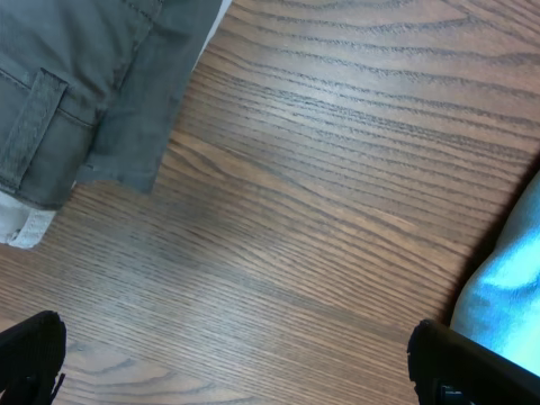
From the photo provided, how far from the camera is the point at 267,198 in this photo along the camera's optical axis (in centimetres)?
22.7

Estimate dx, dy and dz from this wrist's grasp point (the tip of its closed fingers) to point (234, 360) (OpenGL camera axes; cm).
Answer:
(-1.7, -7.9, -16.4)

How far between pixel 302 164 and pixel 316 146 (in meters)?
0.01

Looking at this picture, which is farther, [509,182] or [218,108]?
[509,182]

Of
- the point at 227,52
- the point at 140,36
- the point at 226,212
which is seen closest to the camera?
the point at 140,36

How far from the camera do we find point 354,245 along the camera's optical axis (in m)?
0.24

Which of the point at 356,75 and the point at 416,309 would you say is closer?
the point at 356,75

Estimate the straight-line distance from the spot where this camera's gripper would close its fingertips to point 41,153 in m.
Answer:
0.10

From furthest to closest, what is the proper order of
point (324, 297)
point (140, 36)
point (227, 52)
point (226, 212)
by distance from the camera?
1. point (324, 297)
2. point (226, 212)
3. point (227, 52)
4. point (140, 36)

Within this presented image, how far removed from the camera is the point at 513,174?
0.793 feet

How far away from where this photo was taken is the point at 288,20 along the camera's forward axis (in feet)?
0.66

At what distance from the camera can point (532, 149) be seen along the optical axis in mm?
238

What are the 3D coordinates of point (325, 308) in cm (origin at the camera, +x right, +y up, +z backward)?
(3.8, -7.3, -25.4)

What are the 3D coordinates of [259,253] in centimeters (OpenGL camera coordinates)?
(-0.7, -3.3, -23.7)

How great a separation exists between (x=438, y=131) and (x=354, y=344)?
0.508 ft

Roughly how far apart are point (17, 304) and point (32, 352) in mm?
192

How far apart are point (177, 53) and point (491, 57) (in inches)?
7.10

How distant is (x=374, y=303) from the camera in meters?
0.26

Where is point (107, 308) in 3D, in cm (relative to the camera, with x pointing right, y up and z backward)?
(-10.9, -7.1, -23.6)

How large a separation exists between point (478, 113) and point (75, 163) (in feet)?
0.73

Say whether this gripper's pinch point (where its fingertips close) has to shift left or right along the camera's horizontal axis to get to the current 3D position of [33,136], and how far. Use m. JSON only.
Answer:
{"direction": "left", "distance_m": 0.078}

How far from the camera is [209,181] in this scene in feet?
0.72

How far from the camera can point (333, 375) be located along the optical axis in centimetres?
27.2

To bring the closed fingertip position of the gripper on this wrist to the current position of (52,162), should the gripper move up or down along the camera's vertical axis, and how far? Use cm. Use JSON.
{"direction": "up", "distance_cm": 4.9}

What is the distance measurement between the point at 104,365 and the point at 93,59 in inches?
8.41

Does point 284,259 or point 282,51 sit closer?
point 282,51

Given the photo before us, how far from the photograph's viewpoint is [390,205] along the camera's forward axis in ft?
0.78
